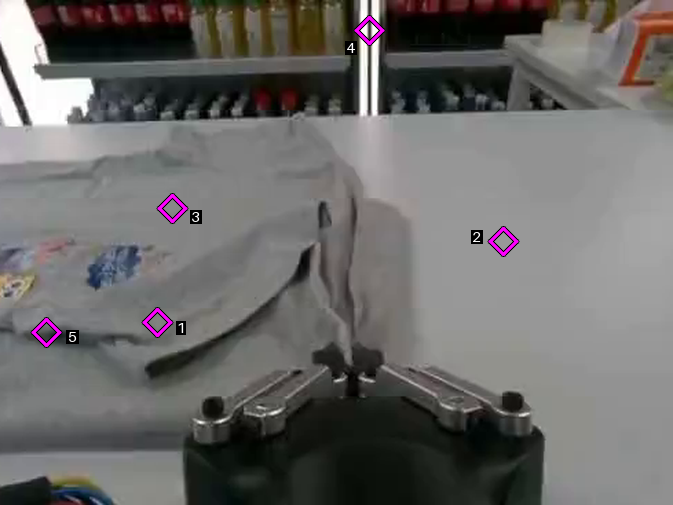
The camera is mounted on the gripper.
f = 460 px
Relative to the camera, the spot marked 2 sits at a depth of 14 inches.
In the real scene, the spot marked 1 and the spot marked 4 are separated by 41 inches, point to point.
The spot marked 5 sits 11 inches from the camera.
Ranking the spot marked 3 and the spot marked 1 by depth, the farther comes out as the spot marked 3.
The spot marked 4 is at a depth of 44 inches.
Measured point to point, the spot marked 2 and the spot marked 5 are 12 inches apart.
